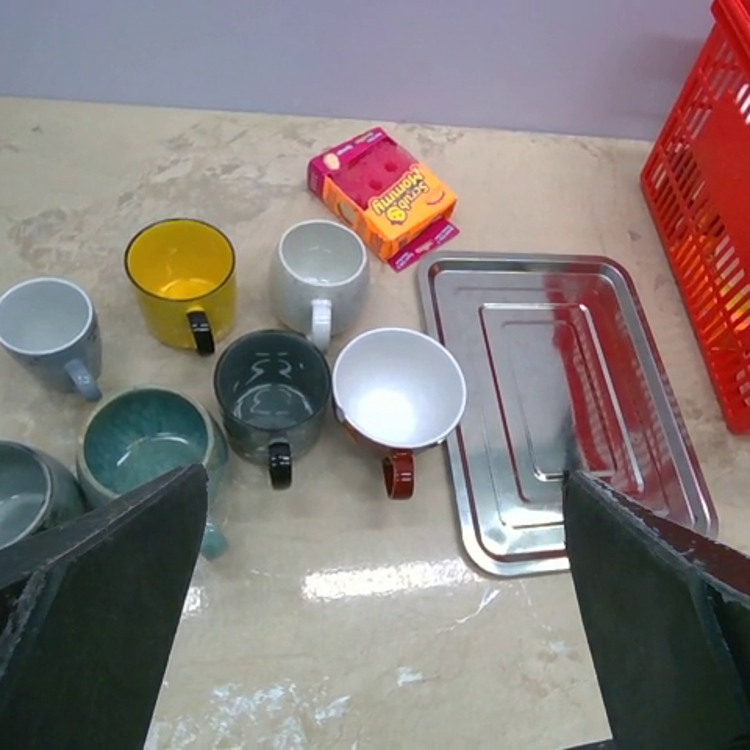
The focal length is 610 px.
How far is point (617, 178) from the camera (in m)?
0.807
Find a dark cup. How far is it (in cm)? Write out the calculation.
Pixel: (272, 375)
Edge pixels: (237, 451), (303, 338)
Size in pixels = sqrt((303 - 237)^2 + (451 - 338)^2) = 131 px
True size: about 10.8 cm
Depth = focal length * true size / size in pixels = 610 * 10.8 / 131 = 50.3 cm
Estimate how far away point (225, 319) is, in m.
0.550
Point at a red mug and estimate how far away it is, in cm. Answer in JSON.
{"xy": [397, 382], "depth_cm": 56.2}
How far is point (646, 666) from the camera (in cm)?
9.6
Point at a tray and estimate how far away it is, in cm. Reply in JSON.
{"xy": [547, 332], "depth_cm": 66.0}
